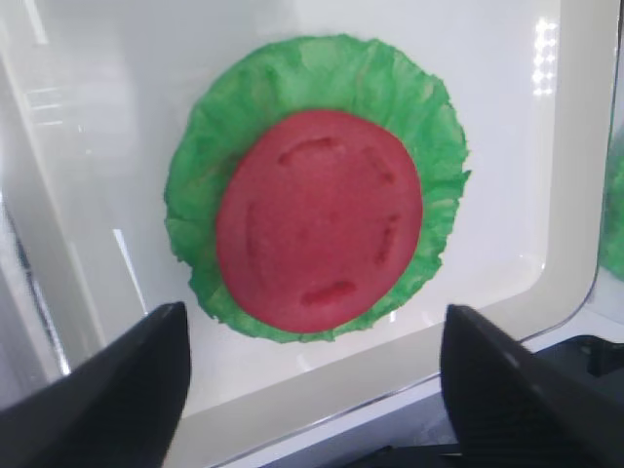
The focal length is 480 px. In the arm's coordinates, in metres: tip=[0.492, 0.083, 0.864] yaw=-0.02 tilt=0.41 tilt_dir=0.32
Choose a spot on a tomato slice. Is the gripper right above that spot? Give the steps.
Tomato slice: at (319, 219)
Where the gripper would land: (257, 258)
Gap right in the image: about 0.024 m
Gap up in the image: about 0.011 m
Image right, in the arm's axes = (cos(yaw), sin(yaw)) = (cos(-0.02), sin(-0.02)) = (1.000, -0.020)
Image up, in the arm's axes = (-sin(yaw), cos(yaw)) = (0.020, 1.000)
Move = gap right * image right + gap up * image up = 0.024 * (1.000, -0.020) + 0.011 * (0.020, 1.000) = (0.024, 0.011) m
Goal = tip + move = (0.492, 0.083) + (0.024, 0.011) = (0.516, 0.094) m
Length of the move = sqrt(0.024^2 + 0.011^2) = 0.026 m
Lined up (within 0.02 m)? 0.026 >= 0.02, so no
